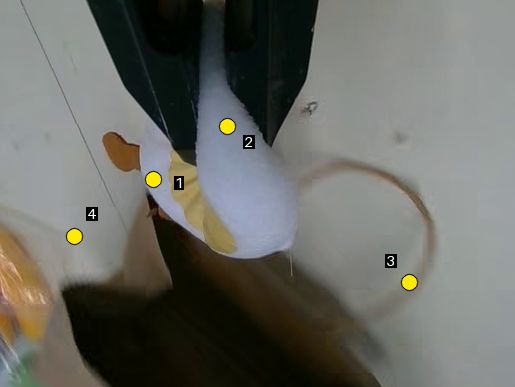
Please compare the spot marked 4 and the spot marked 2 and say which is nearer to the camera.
spot marked 2
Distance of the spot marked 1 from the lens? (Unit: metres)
0.116
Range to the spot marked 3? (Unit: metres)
0.201
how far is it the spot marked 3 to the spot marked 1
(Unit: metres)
0.162
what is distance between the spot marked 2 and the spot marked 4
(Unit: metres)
0.314
